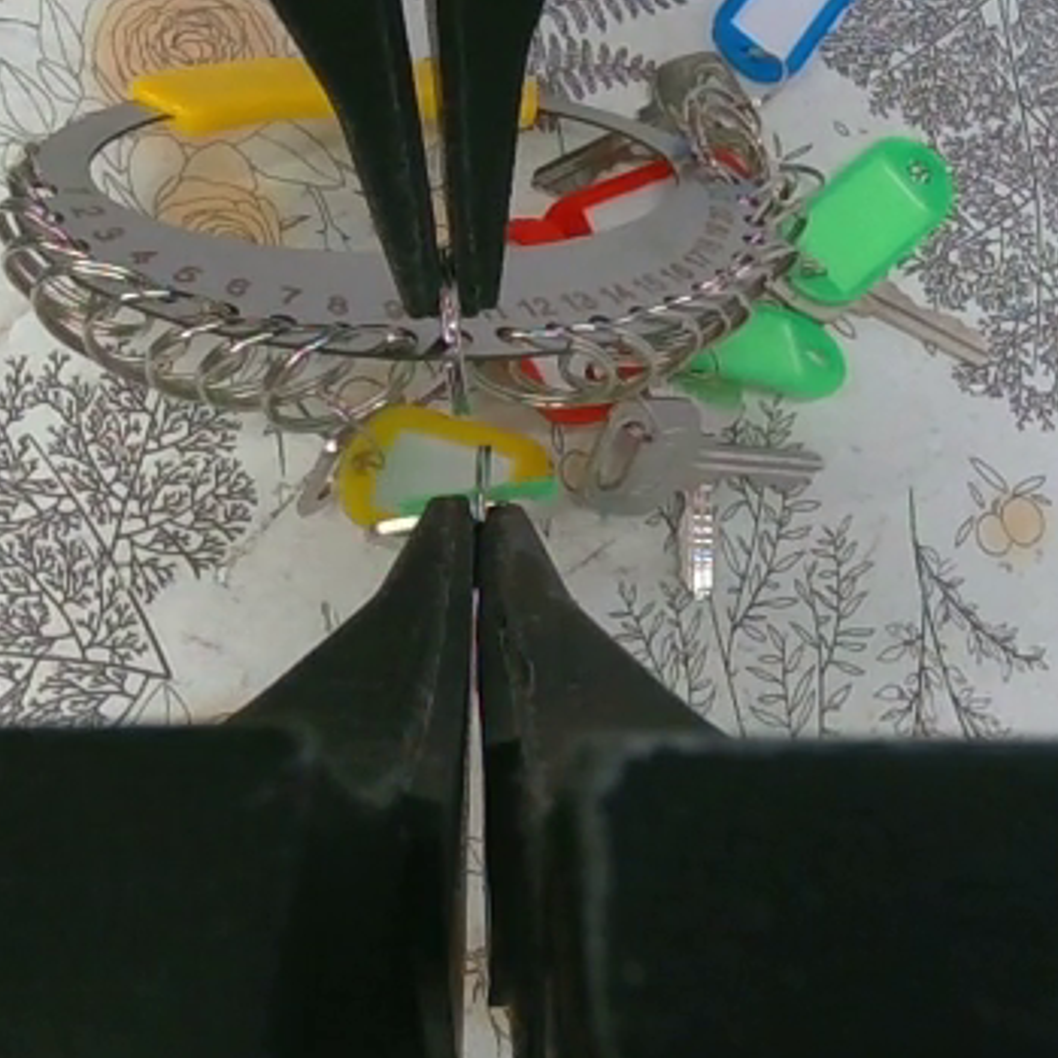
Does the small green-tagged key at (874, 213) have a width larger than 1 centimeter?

yes

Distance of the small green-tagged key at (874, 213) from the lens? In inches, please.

9.5 inches

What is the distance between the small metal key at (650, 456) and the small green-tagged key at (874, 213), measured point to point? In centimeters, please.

7.6 centimeters

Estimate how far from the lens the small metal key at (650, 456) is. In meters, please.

0.212 meters

